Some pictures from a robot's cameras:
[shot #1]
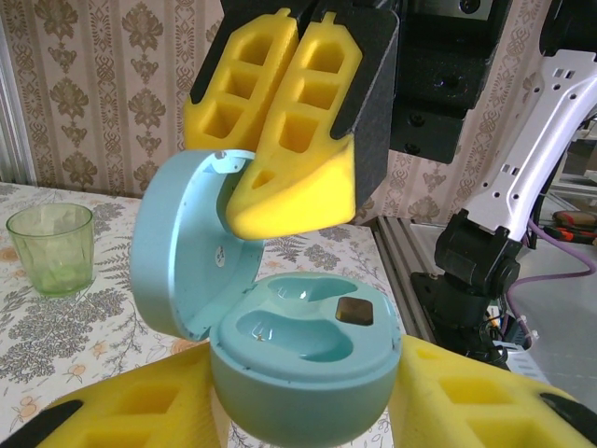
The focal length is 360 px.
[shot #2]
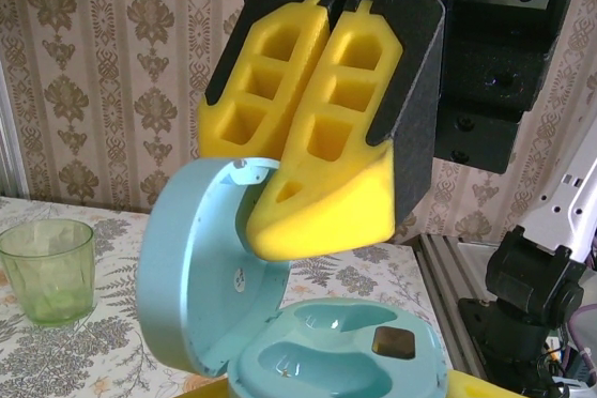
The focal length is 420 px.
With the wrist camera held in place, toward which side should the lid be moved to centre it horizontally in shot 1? Right
